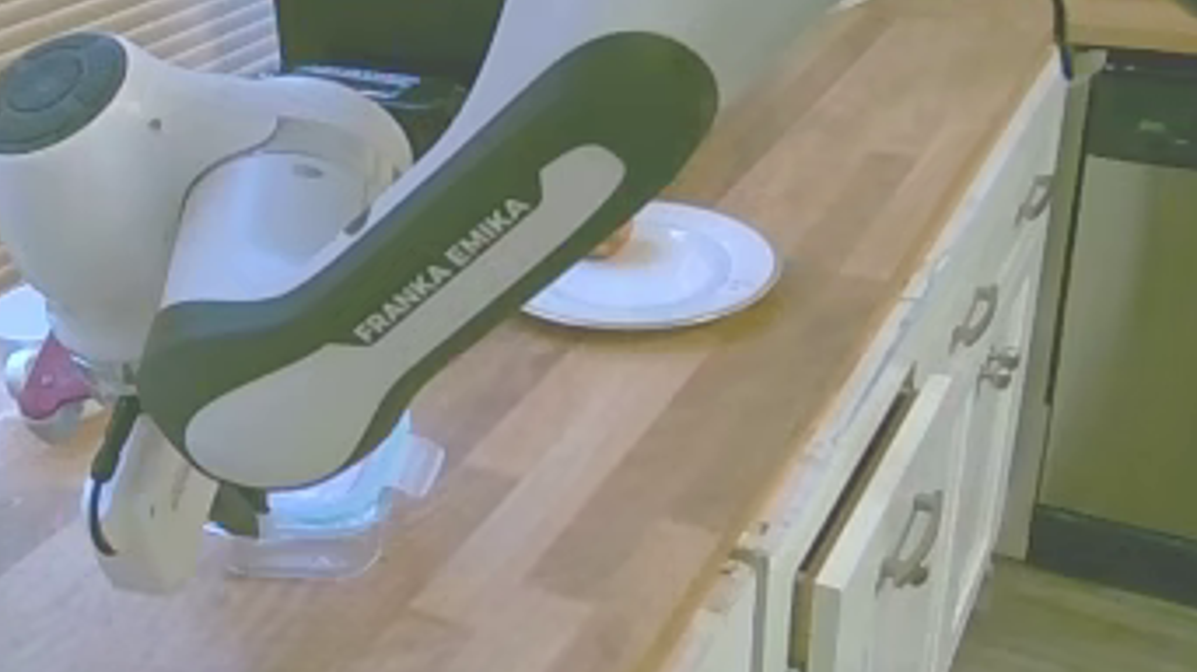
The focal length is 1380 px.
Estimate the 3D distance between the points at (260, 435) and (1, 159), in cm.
15.4
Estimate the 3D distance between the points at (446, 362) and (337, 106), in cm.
13.5
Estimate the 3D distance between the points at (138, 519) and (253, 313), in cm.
18.4
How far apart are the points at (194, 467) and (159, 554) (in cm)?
5.1
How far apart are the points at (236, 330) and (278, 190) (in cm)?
7.2
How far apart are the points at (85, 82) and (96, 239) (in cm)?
6.4
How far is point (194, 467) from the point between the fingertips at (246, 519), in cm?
14.2
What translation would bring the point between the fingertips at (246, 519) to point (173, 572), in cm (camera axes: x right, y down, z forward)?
-1.4, 0.2, -14.9
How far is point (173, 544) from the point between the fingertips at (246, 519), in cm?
15.2
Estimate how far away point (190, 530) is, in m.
0.689
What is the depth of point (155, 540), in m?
0.650
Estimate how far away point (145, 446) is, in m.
0.652
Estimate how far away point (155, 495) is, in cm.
64.5
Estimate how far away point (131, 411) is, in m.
0.646
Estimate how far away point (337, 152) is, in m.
0.561
